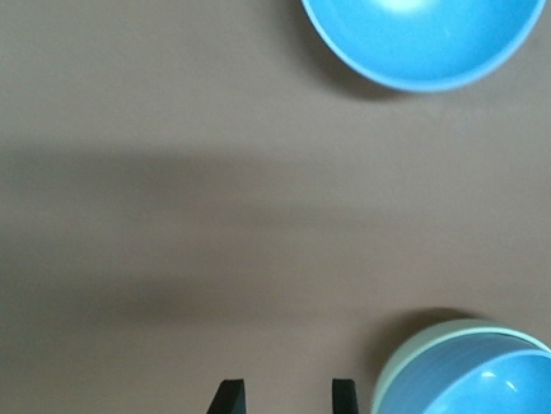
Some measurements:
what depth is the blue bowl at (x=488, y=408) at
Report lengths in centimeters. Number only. 33.0
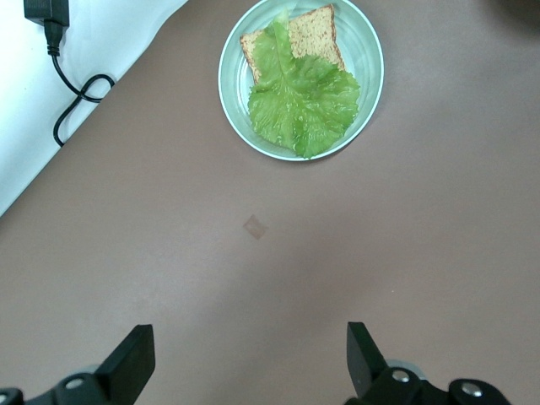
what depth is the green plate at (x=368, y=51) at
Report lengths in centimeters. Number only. 38.0
